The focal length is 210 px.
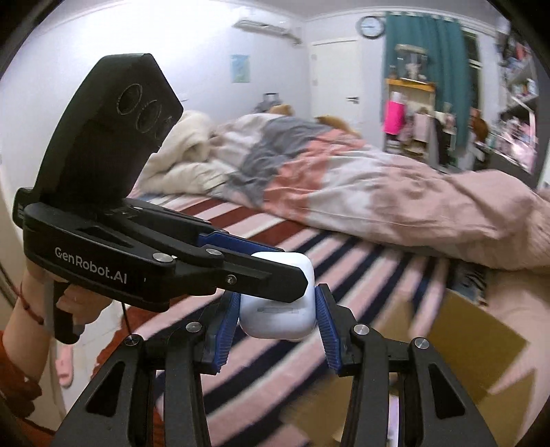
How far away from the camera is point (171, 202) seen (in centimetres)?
70.7

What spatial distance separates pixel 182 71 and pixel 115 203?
2498mm

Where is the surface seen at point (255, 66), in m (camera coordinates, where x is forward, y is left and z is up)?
(2.120, 0.247, 2.191)

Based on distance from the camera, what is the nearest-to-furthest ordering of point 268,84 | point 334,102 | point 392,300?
point 392,300, point 268,84, point 334,102

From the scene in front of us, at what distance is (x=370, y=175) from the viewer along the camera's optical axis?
49.2 centimetres

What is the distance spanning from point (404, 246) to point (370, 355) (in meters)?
0.489

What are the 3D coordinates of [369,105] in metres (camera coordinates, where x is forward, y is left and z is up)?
(2.342, -1.318, 1.799)

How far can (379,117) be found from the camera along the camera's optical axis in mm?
2320

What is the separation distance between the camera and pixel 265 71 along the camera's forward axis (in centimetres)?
224.0

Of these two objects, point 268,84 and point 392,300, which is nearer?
point 392,300

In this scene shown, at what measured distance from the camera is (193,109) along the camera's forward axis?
1.921 meters

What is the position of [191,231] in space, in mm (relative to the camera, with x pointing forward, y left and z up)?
(118, 49, 2)

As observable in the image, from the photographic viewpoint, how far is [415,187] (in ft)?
1.345

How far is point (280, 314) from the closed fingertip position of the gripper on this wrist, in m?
0.024

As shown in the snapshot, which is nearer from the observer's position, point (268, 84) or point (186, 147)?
point (186, 147)

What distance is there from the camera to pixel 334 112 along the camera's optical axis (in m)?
2.785

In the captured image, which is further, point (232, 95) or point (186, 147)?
point (232, 95)

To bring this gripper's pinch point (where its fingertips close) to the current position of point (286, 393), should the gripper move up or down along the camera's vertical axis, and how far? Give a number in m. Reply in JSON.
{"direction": "down", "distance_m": 0.175}

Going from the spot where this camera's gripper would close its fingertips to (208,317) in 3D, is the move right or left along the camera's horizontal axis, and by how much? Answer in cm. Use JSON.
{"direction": "left", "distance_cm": 3.1}

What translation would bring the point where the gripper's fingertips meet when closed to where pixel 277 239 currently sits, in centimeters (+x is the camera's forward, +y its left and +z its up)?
(38.7, -0.6, 2.4)

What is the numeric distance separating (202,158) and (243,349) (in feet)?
2.331

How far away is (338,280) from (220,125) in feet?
2.554

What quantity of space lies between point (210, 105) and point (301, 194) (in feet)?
7.122

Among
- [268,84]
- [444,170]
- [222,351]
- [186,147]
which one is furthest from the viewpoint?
[268,84]

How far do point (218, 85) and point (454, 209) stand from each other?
257.2 centimetres

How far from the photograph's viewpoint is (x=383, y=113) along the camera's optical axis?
225.0 cm

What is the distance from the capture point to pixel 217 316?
8.7cm
